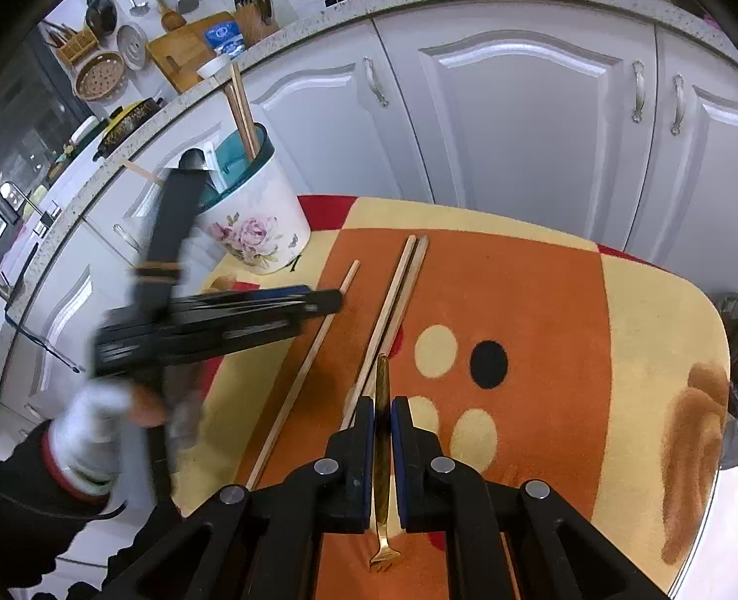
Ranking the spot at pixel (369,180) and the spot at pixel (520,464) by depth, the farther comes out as the spot at pixel (369,180).
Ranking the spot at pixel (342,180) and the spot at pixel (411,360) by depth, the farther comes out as the spot at pixel (342,180).
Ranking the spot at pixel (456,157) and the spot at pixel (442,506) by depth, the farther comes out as the spot at pixel (456,157).
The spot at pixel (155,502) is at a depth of 131 millimetres.
